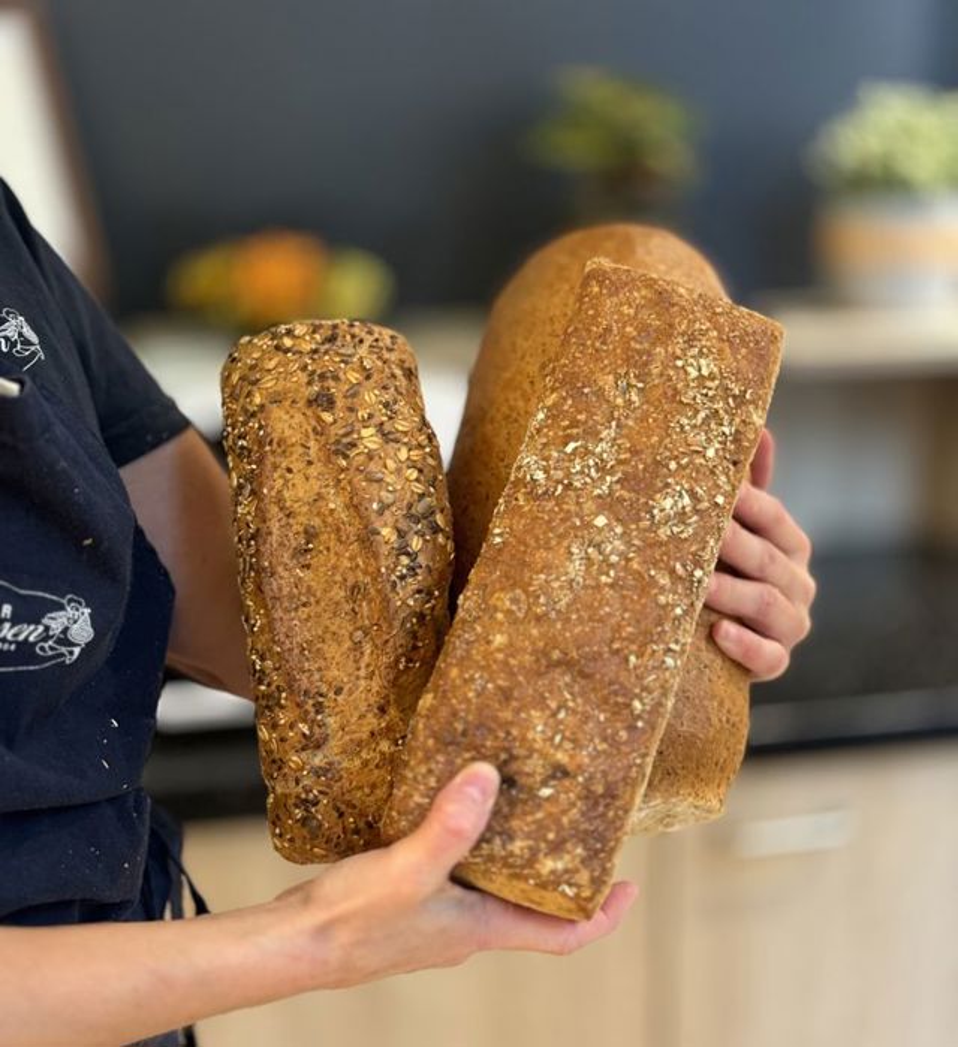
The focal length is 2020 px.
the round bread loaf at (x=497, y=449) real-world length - 10.7 in
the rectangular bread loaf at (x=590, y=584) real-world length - 10.1 in
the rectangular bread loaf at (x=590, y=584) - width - 3.6 in
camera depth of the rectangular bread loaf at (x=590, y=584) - 32.1 in
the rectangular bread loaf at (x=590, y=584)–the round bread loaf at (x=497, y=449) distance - 5.7 in
